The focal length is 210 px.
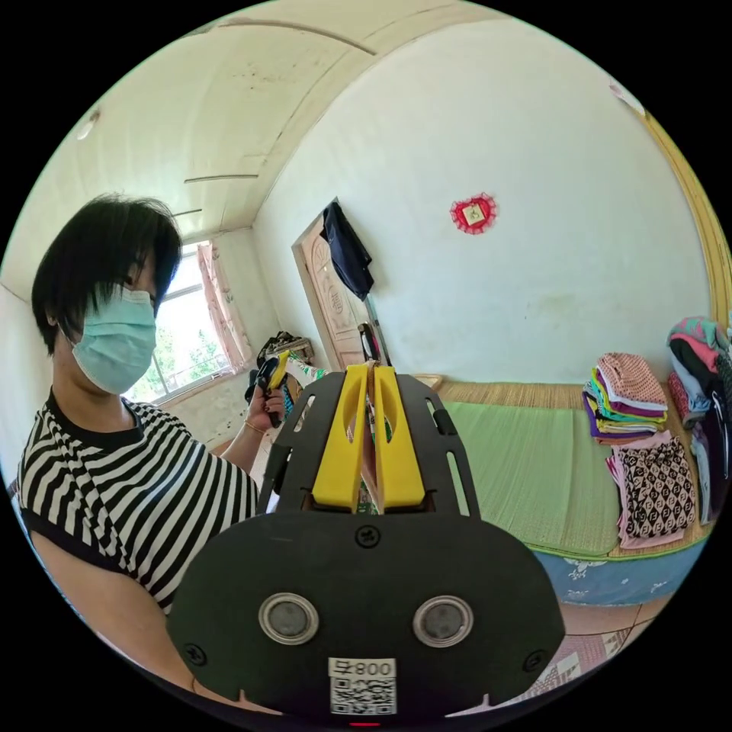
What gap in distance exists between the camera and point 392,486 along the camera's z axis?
2.45 inches

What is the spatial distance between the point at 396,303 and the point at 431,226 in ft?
1.928

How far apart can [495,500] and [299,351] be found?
242.1cm

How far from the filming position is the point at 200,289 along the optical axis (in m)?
2.450

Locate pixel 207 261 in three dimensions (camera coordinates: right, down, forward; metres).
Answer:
(-2.246, -1.536, 2.213)

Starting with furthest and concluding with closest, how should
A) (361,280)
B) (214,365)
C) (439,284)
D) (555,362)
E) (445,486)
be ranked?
1. (214,365)
2. (361,280)
3. (439,284)
4. (555,362)
5. (445,486)

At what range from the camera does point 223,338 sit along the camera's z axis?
245.4cm

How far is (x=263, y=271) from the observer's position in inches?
109.62

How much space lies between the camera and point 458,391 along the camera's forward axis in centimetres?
126.7

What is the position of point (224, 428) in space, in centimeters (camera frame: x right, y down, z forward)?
(-211.2, 82.5, 264.0)

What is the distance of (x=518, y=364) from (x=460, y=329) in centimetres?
41.1

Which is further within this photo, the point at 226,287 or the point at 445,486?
the point at 226,287

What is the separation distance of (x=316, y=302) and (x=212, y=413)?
2.150 meters

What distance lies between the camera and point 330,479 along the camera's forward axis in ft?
0.209

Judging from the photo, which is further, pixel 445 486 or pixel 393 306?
pixel 393 306

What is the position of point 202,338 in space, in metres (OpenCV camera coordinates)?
(-2.392, -0.488, 2.495)

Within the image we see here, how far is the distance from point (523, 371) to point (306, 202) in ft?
7.467

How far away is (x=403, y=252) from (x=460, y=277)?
417mm

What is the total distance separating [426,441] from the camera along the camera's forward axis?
75 mm

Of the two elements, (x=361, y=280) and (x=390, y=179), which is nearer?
(x=390, y=179)

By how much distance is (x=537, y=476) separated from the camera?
21.11 inches

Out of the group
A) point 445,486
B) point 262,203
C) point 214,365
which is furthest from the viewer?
point 214,365

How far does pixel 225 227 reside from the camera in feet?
7.273
